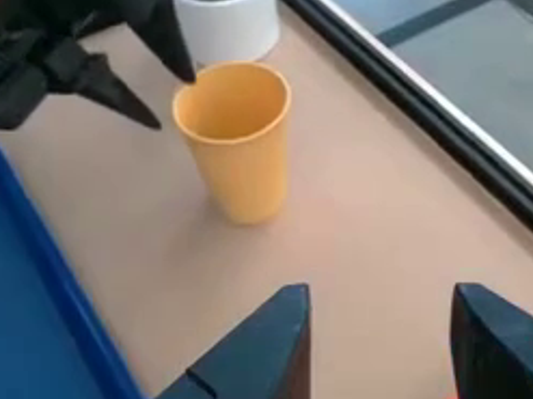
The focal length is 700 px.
Prompt: Not the length, the width: how wide is the cup, in centimeters? Just the number.
Response: 6.9

Prompt: how long the cup is, in centimeters? Just the number.
Response: 12.3

Prompt: In this image, which is closer: the white pot or the cup?
Response: cup

